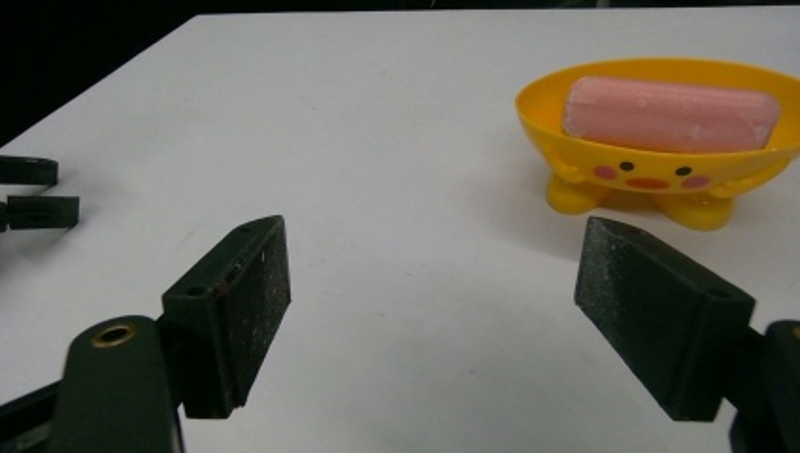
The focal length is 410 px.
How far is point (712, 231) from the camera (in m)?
0.202
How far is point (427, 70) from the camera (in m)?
0.355
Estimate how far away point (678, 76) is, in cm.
20.5
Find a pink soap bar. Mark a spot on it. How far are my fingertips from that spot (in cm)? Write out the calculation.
Where the fingertips would meet: at (431, 250), depth ≈ 11.2 cm
Pink soap bar: at (623, 112), depth ≈ 17.0 cm
Forward = object depth − fingertip depth = 17.0 − 11.2 = 5.8 cm
Right of the fingertips ≈ 8.4 cm
Down from the fingertips ≈ -5.4 cm
Distance = √(forward² + right² + down²) = √(5.8² + 8.4² + (-5.4)²) = 11.5 cm
